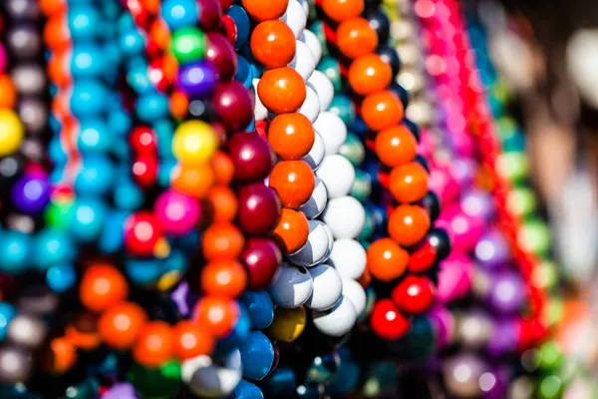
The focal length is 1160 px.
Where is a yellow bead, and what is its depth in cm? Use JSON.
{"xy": [194, 143], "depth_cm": 36.0}
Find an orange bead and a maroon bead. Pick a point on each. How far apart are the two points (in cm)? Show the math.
Orange bead: at (122, 324), depth ≈ 34.7 cm
Maroon bead: at (260, 261), depth ≈ 37.4 cm
Offset in the image plane ≈ 4.4 cm
Depth offset = 37.4 - 34.7 = 2.7 cm
Total distance = √(offset in the image plane² + depth offset²) = √(4.4² + 2.7²) = 5.2 cm
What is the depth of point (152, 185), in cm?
37.2
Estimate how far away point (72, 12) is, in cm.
36.3
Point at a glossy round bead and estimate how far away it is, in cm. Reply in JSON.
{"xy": [258, 208], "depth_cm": 37.7}
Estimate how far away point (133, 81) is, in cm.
38.6
